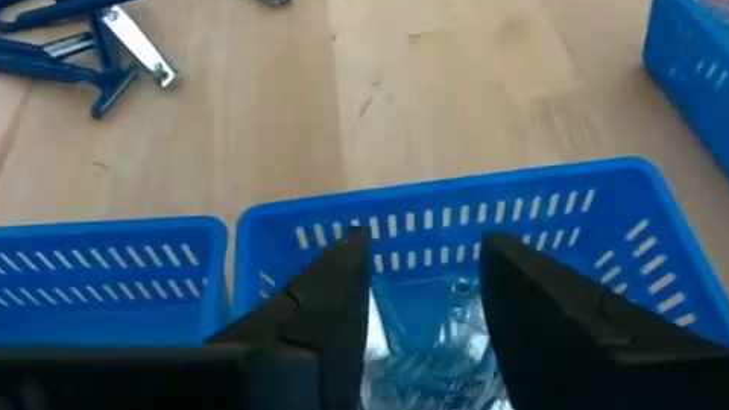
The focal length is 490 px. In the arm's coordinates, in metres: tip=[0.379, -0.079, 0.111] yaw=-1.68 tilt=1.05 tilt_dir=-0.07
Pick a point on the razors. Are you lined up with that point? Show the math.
Razors: at (40, 20)
Going straight down, the gripper lands at: (418, 376)
Gap right in the picture ≈ -0.245 m
Gap up in the picture ≈ 0.228 m
Picture right, in the arm's axes = (cos(yaw), sin(yaw)) = (cos(-1.68), sin(-1.68)) = (-0.109, -0.994)
Picture up, in the arm's axes = (-sin(yaw), cos(yaw)) = (0.994, -0.109)
Move = gap right · picture right + gap up · picture up = -0.245 · (-0.109, -0.994) + 0.228 · (0.994, -0.109) = (0.253, 0.219) m
Goal = tip + move = (0.379, -0.079) + (0.253, 0.219) = (0.632, 0.140) m
Length of the move = √(0.253² + 0.219²) = 0.335 m
Lined up (within 0.02 m)? 0.335 ≥ 0.02, so no
